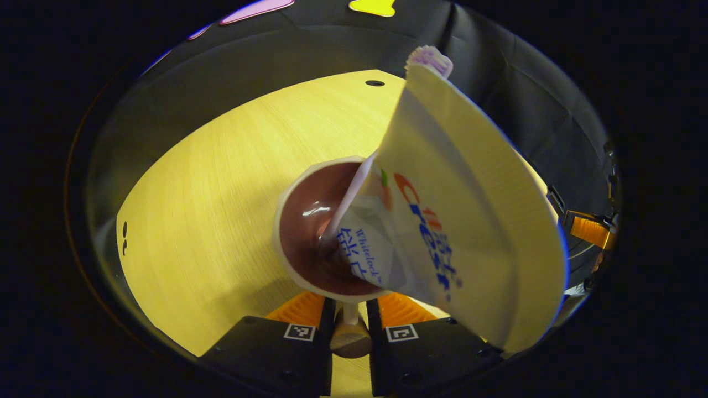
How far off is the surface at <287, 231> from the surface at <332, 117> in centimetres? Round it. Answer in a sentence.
distance from the surface at <332, 117> to the surface at <287, 231> is roughly 27 cm
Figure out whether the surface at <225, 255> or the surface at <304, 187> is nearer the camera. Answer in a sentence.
Between the surface at <304, 187> and the surface at <225, 255>, the one closer to the camera is the surface at <304, 187>.
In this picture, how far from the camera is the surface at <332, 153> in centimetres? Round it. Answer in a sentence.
The distance between the lens and the surface at <332, 153> is 24 cm.
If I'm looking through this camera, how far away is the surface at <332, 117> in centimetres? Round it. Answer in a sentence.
The image puts the surface at <332, 117> at a depth of 28 cm.
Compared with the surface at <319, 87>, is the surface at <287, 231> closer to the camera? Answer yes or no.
Yes
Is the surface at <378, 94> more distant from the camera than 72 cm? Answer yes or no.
No
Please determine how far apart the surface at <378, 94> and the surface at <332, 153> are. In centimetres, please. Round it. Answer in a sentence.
The actual distance between the surface at <378, 94> and the surface at <332, 153> is close to 23 cm.
